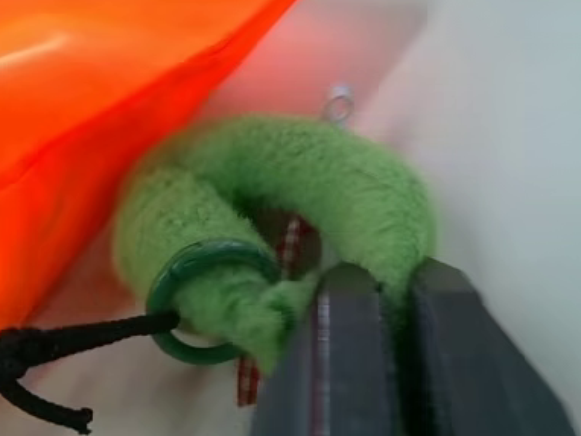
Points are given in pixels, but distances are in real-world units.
Question: Can you measure the spot at <294, 207> to the spot at <169, 265>?
Answer: 2.6 cm

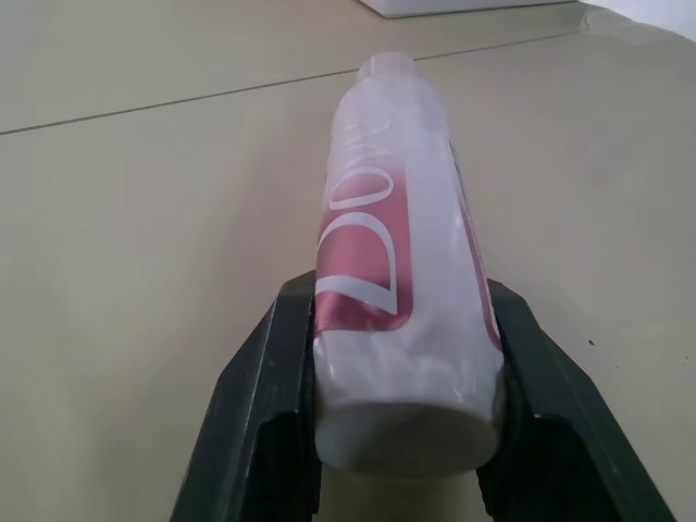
Question: Can you measure the spot at <437, 177> to the spot at <430, 154>?
Answer: 1.0 cm

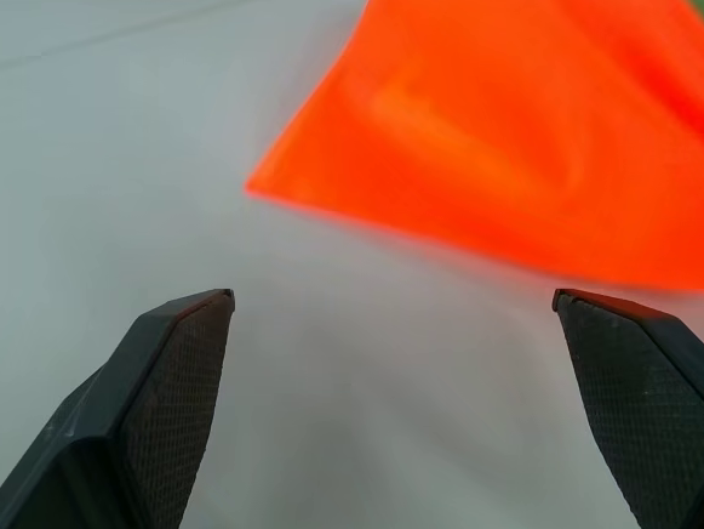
Question: Can you measure the spot at <408, 263> to the spot at <148, 396>?
Answer: 10.9 cm

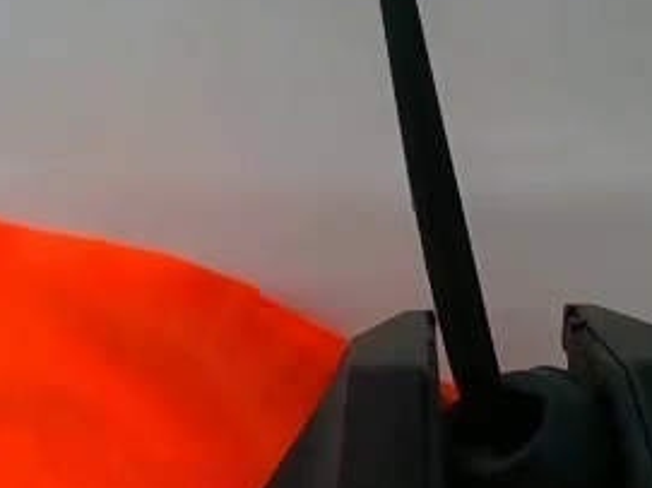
Question: Can you measure the spot at <633, 455> to the spot at <145, 402>?
Answer: 6.9 cm

